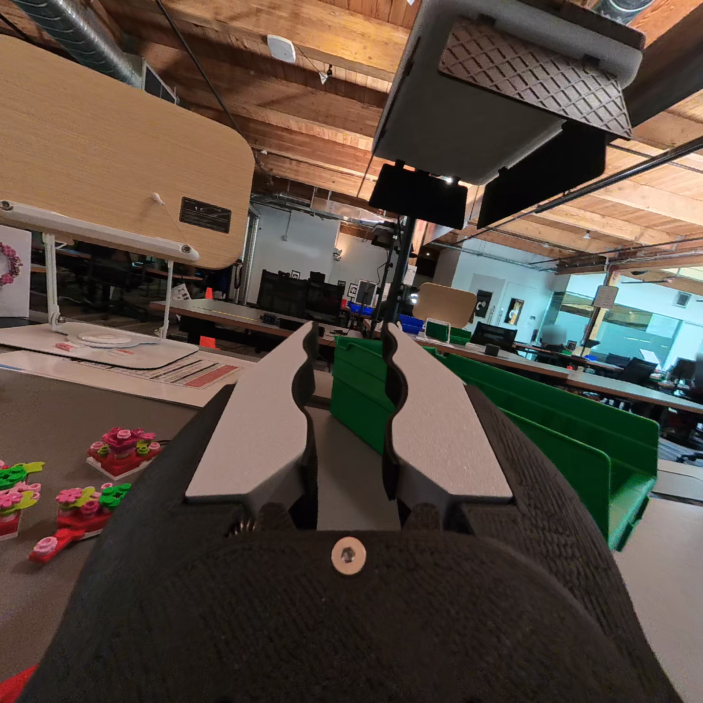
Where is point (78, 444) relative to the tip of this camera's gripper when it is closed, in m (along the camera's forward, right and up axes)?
(0.073, -0.209, -0.085)

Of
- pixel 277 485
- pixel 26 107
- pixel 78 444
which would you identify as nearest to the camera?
pixel 277 485

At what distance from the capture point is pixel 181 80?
388.1cm

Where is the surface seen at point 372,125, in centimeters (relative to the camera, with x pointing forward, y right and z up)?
(400.3, 28.1, 306.3)

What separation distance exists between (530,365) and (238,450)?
197.7cm

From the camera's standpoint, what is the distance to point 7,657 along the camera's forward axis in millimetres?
109

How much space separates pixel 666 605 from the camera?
0.666 feet

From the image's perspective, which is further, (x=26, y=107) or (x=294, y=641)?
(x=26, y=107)

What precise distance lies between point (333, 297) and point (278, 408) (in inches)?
138.20

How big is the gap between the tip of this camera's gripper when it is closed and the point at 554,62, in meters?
0.305

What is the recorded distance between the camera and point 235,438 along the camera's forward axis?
76 mm

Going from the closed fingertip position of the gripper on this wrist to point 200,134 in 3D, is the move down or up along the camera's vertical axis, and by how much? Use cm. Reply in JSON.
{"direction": "up", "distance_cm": 32.4}

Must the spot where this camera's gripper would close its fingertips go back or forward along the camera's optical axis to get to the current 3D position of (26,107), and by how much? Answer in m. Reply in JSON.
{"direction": "forward", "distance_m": 0.222}

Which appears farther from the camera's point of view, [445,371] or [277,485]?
[445,371]

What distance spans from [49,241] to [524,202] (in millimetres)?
652

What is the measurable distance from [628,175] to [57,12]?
18.713 feet

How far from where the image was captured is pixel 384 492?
0.253 metres

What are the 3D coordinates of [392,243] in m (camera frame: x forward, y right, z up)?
(1.535, 0.214, 0.563)

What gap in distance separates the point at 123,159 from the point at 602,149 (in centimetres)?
58.9

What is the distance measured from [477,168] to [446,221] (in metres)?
0.088

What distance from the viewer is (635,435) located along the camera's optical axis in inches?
11.72

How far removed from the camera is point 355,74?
346.8 centimetres

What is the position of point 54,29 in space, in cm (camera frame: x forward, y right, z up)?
(255.6, -257.5, 278.8)

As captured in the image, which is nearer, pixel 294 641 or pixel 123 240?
pixel 294 641

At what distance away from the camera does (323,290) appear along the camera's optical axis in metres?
3.455

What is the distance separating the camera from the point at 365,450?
0.317m

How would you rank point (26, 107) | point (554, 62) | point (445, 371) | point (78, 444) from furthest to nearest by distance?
point (26, 107)
point (554, 62)
point (78, 444)
point (445, 371)
